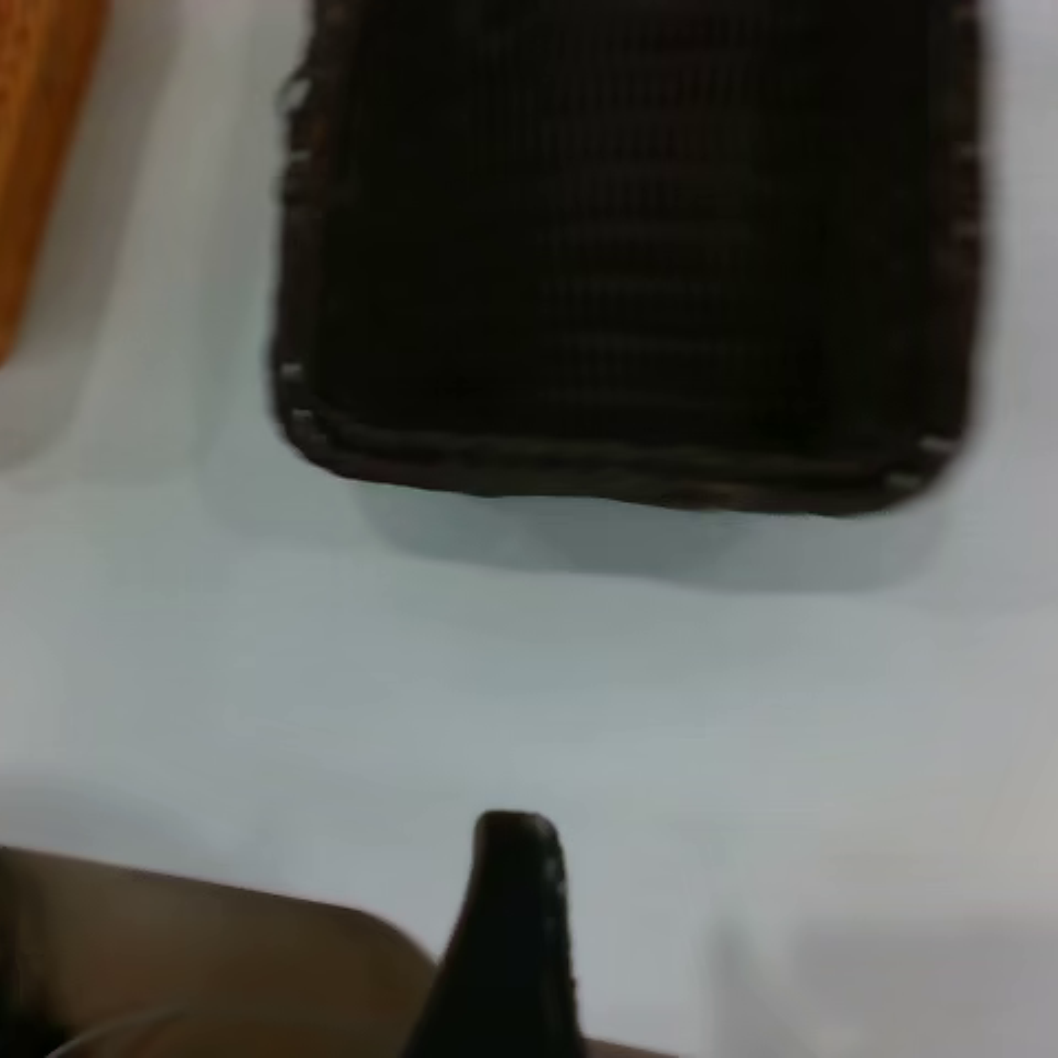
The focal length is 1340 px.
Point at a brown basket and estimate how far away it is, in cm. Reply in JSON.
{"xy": [644, 252], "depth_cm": 47.4}
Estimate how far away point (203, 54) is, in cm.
54.3
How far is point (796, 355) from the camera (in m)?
0.45
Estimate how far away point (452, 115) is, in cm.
49.4
